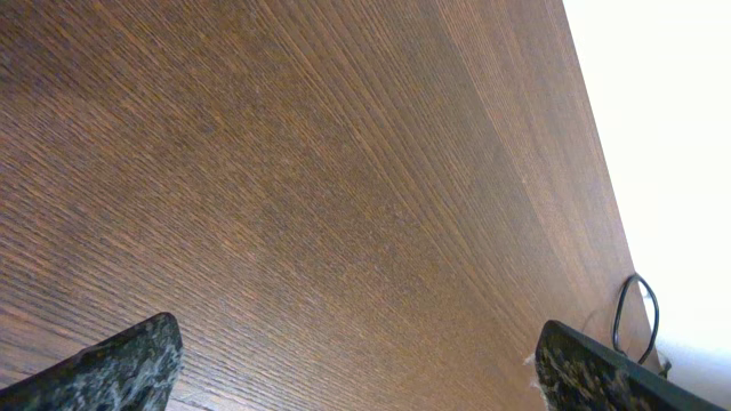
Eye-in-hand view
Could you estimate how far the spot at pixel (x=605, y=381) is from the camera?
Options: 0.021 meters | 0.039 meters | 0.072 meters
0.072 meters

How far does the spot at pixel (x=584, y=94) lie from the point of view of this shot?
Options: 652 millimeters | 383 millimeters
383 millimeters

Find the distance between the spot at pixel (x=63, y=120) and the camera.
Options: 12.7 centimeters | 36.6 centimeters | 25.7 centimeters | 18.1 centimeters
12.7 centimeters

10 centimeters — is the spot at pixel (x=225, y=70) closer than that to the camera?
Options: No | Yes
No

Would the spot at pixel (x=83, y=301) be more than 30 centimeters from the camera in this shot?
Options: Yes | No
No

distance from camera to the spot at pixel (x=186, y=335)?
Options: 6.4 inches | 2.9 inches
6.4 inches

